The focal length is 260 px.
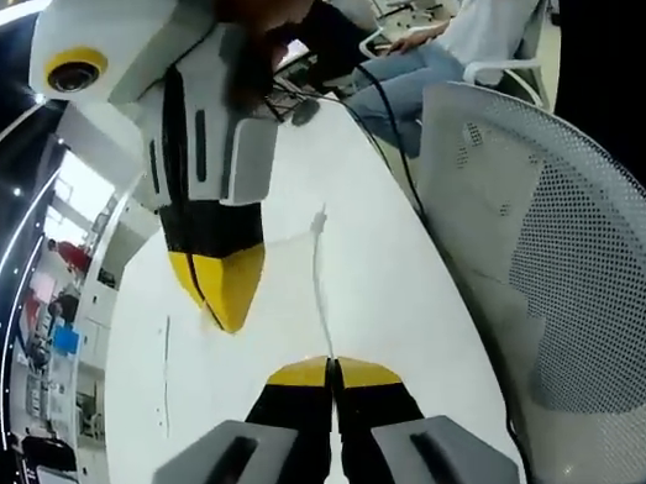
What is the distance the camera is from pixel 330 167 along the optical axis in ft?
1.57

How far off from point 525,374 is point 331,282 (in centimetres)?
26.5

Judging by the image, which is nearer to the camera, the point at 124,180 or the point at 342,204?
the point at 342,204

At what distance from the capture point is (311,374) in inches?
3.63

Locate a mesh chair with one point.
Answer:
[570, 296]

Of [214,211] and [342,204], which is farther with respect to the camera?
[342,204]

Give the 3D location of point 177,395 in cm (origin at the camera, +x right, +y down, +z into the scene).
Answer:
(-29.7, 31.1, 40.3)

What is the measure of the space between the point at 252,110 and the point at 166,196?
60 millimetres

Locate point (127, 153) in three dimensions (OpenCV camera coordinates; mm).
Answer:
(-2779, -1228, 2800)

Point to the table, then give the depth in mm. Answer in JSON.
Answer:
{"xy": [397, 296], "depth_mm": 289}

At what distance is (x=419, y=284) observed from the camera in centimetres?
28.1

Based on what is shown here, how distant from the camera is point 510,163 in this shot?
0.541 feet

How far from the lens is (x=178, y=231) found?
0.359 feet

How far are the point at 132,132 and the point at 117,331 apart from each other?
11.699 ft

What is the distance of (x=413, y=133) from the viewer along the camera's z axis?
0.80 metres

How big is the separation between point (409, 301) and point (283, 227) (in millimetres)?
266

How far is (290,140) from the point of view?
63.0cm

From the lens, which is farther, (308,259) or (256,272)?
(308,259)

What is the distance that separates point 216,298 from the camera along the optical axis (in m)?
0.11
